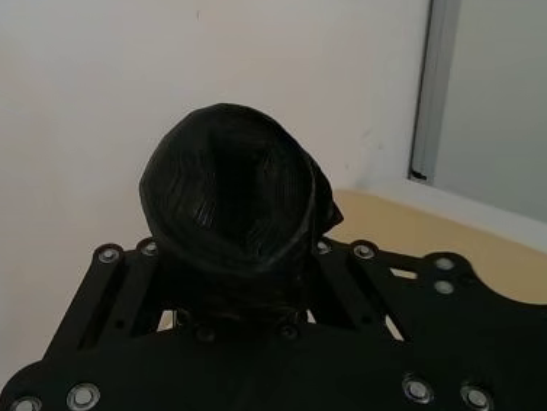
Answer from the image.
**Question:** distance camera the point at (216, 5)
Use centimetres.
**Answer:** Approx. 35.1 centimetres

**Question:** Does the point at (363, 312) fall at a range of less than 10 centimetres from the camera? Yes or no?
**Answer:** No

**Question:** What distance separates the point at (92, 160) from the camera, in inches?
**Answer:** Approx. 12.0 inches

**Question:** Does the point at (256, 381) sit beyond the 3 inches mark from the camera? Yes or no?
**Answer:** Yes

